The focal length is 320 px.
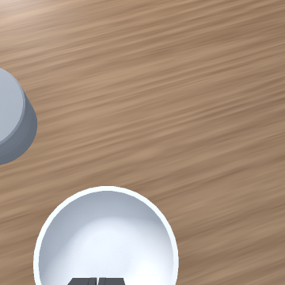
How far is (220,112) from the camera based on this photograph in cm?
25.1

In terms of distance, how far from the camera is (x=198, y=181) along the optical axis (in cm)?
23.3

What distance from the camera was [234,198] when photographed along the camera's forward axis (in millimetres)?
233

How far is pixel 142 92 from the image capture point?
24.8 centimetres

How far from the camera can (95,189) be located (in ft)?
0.636

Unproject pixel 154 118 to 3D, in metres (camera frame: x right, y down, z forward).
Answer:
(0.009, -0.019, 0.243)

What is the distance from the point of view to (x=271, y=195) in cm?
23.7

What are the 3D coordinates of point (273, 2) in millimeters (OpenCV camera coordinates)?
(115, -124, 287)

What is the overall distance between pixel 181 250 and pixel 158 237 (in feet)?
0.087

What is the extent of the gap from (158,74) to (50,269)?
0.163 m

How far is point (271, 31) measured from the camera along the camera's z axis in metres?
0.278

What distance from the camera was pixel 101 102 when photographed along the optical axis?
0.242m

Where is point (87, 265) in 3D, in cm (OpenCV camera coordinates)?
(-3.6, 8.1, 20.5)

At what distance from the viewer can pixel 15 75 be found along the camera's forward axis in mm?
240
